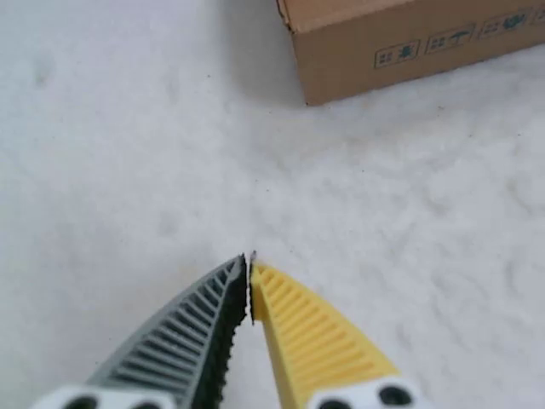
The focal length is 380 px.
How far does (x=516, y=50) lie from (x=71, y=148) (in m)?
0.231

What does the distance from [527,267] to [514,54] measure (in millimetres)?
100

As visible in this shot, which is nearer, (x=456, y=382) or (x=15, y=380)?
(x=456, y=382)

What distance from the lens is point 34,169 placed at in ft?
0.714

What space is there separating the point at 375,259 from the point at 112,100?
0.171 m

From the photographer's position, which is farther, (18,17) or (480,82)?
(18,17)

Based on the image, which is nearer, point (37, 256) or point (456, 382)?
point (456, 382)

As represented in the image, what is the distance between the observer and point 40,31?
0.855 feet

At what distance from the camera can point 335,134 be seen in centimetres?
18.5

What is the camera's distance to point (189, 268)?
176mm

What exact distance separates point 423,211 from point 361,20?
0.080m

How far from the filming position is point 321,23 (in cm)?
13.8

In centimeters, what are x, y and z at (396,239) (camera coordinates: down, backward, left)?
(1.5, -16.1, -5.2)

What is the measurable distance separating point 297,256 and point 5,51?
0.819ft

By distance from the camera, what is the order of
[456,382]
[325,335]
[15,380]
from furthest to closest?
1. [15,380]
2. [456,382]
3. [325,335]

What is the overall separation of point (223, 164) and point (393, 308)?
0.103 m

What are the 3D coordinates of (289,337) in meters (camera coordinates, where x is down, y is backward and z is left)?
(0.034, -0.097, -0.004)

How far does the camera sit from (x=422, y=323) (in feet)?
0.486

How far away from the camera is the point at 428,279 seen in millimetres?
153

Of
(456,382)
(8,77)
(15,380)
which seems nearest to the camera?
(456,382)

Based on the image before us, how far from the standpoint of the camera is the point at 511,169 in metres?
0.162

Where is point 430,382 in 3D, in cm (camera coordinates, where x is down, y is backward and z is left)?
(6.5, -14.1, -5.7)

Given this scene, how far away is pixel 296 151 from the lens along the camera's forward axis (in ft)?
0.611
